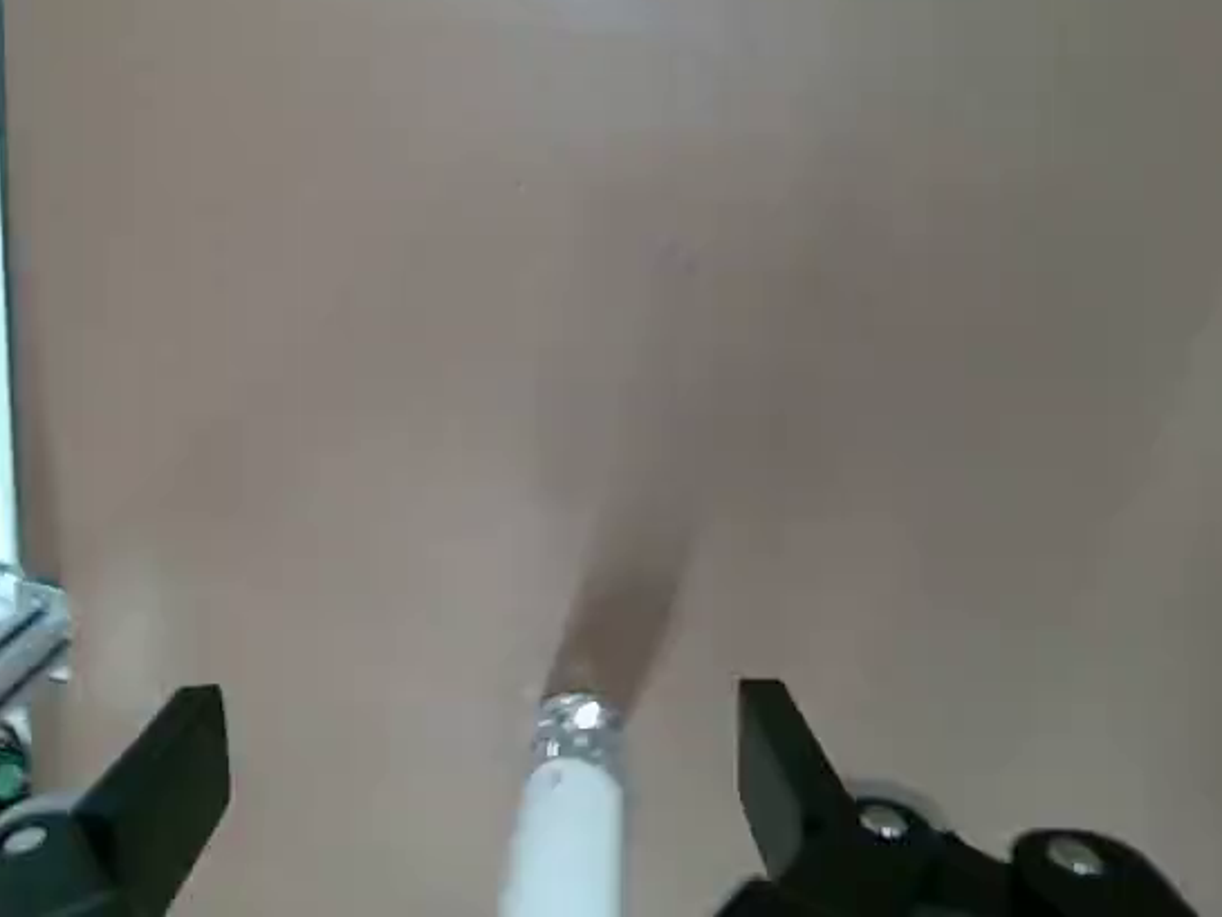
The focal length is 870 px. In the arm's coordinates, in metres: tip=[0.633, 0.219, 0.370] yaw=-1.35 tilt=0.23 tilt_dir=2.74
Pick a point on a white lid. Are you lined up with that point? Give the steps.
White lid: at (557, 853)
Spot straight below the gripper: (607, 292)
Gap right in the image ≈ -0.013 m
Gap up in the image ≈ -0.270 m
Image right, in the arm's axes = (cos(yaw), sin(yaw)) = (cos(-1.35), sin(-1.35)) = (0.219, -0.976)
Image up, in the arm's axes = (-sin(yaw), cos(yaw)) = (0.976, 0.219)
Move = gap right × image right + gap up × image up = -0.013 × (0.219, -0.976) + (-0.270) × (0.976, 0.219) = (-0.266, -0.046) m
Goal = tip + move = (0.633, 0.219) + (-0.266, -0.046) = (0.367, 0.173) m
Distance to move = √((-0.266)² + (-0.046)²) = 0.270 m
Lined up (within 0.02 m)? 0.270 ≥ 0.02, so no
